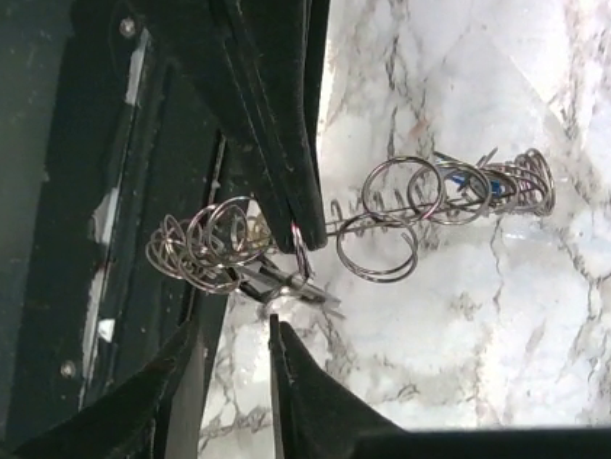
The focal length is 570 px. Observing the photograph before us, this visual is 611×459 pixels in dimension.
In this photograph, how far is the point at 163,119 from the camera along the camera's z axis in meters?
0.37

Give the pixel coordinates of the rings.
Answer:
(430, 191)

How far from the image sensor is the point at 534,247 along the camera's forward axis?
327mm

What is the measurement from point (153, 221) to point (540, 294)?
0.24 meters

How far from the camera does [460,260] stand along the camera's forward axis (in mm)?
335

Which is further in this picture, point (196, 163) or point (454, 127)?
point (196, 163)

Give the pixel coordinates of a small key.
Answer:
[292,288]

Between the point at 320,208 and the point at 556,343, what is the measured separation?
9.23 inches

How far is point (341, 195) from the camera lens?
1.147 feet

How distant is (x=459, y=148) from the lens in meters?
0.34

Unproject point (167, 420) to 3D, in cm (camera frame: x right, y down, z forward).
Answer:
(-2.4, 3.3, 9.4)

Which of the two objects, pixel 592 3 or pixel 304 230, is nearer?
pixel 304 230

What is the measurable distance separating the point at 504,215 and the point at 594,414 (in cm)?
12.0

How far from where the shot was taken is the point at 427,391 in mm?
339

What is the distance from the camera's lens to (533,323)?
0.33 m

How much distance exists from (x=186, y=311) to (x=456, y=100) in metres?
0.21

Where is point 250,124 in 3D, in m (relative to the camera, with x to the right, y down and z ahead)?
(-0.012, -0.023, 0.125)

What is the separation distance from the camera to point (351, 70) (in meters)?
0.35

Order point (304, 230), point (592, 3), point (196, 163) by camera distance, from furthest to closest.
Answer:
point (196, 163) → point (592, 3) → point (304, 230)
